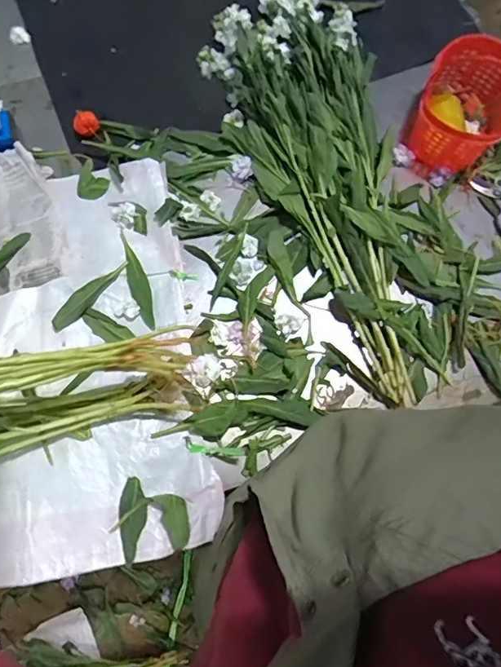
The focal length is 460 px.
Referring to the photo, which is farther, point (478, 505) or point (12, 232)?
point (12, 232)

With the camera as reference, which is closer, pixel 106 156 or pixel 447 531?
pixel 447 531

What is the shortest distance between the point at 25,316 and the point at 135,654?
1.059 m

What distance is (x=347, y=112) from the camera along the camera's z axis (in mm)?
757

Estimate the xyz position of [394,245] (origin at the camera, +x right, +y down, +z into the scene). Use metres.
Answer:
(0.211, -0.131, 0.707)

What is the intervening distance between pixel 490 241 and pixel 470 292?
0.099 metres

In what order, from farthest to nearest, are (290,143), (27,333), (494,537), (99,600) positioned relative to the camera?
(99,600), (290,143), (27,333), (494,537)

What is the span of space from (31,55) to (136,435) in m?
0.728

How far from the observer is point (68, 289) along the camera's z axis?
0.680m

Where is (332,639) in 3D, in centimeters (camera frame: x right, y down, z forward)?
(3.4, 12.9, 20.0)

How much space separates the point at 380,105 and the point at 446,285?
1.114ft

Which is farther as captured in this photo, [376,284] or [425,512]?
[376,284]

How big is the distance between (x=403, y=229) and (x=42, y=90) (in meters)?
0.676

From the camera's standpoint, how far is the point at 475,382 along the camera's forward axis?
2.292 ft

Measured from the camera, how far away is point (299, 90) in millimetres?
750

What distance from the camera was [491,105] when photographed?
81.3 centimetres

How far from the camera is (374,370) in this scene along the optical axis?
667mm

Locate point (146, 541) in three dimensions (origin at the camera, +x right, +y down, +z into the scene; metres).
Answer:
(-0.138, 0.271, 0.593)

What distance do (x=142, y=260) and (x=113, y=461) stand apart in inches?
12.00

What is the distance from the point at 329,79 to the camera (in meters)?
0.774

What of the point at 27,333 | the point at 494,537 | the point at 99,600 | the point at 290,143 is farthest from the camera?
the point at 99,600

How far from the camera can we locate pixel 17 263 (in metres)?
0.680

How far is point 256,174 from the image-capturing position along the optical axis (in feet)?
2.468
